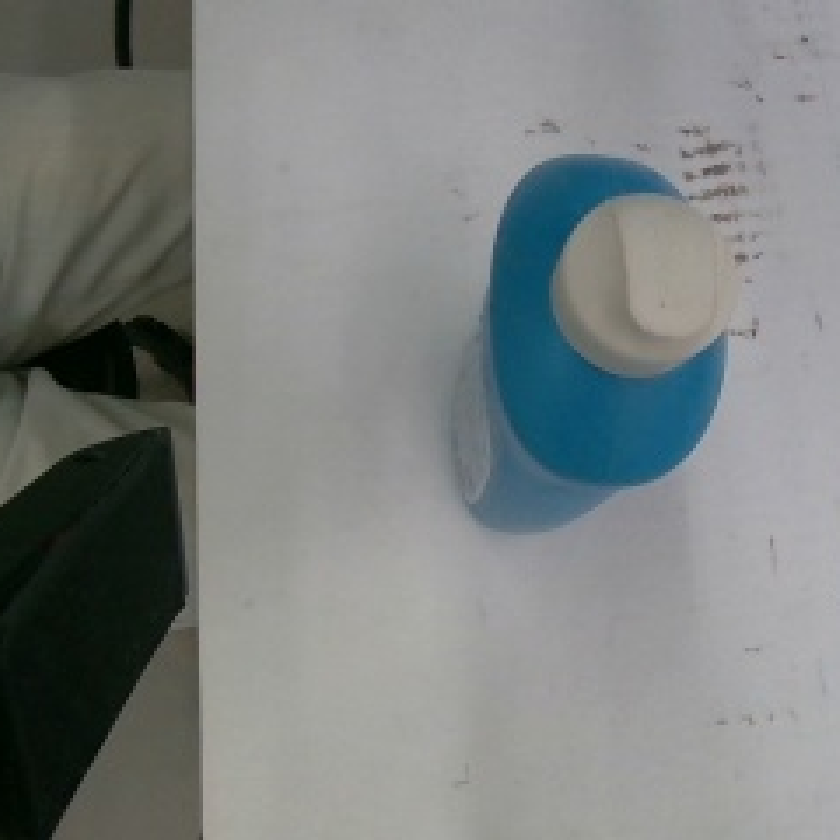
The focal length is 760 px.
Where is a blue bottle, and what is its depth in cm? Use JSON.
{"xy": [589, 376], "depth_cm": 15.1}
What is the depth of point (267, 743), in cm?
29.6
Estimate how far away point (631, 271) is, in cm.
12.8
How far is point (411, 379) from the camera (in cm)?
32.7
